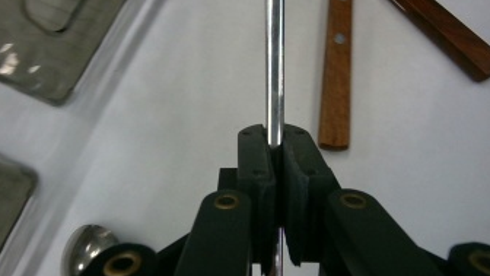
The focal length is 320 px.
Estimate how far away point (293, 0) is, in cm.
19.7
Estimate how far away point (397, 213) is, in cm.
15.9
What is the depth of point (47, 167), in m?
0.19
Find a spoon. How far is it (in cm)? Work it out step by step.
Position in the image: (94, 238)
Opposite edges: (61, 270), (105, 228)
Apparent size = sqrt((105 - 61)^2 + (270 - 228)^2) = 61 px
Actual size: about 3.2 cm
Depth = focal length * actual size / apparent size = 320 * 3.2 / 61 = 16.8 cm
